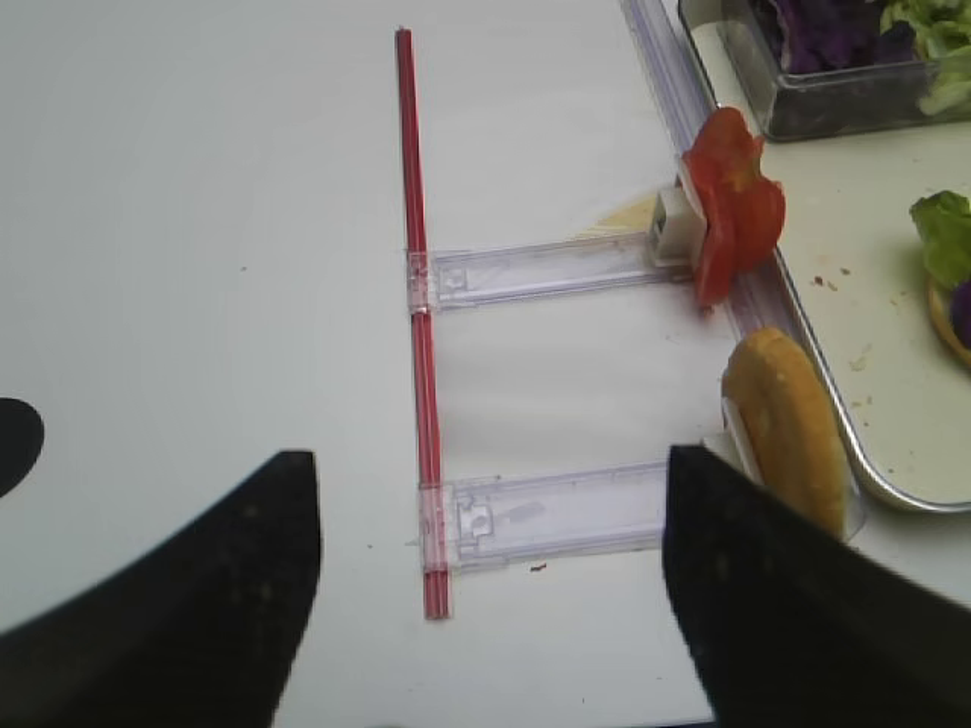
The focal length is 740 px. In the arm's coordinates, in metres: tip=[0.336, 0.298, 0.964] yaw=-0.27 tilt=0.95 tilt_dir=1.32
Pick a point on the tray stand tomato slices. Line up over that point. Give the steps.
Tray stand tomato slices: at (733, 203)
Spot straight below the gripper: (502, 690)
Gap right in the picture ≈ 0.117 m
Gap up in the picture ≈ 0.206 m
Picture right, in the arm's axes = (cos(yaw), sin(yaw)) = (cos(-0.27), sin(-0.27)) = (0.964, -0.267)
Picture up, in the arm's axes = (-sin(yaw), cos(yaw)) = (0.267, 0.964)
Move = gap right · picture right + gap up · picture up = 0.117 · (0.964, -0.267) + 0.206 · (0.267, 0.964) = (0.168, 0.167) m
Target = tip + move = (0.336, 0.298) + (0.168, 0.167) = (0.504, 0.465) m
Length of the move = √(0.168² + 0.167²) = 0.237 m
Lined up before moving (within 0.02 m)? 0.237 ≥ 0.02, so no
